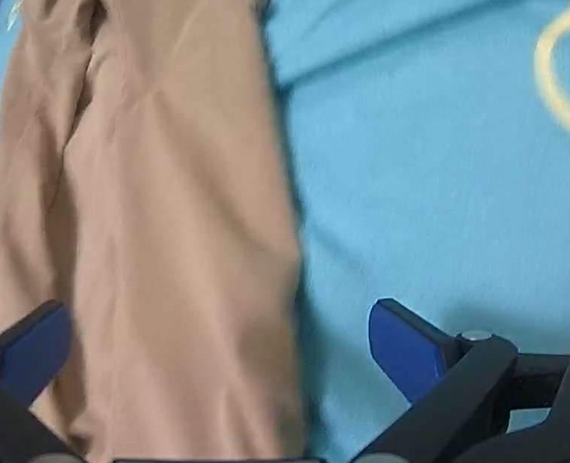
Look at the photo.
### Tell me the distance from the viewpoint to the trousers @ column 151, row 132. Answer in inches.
11.7

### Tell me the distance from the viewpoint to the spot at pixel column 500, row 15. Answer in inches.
8.7

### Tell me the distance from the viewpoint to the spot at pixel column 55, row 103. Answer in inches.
15.2

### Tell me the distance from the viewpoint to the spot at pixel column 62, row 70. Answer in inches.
15.4

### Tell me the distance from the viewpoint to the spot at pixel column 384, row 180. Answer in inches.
8.9

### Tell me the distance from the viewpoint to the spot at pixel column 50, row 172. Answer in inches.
14.1

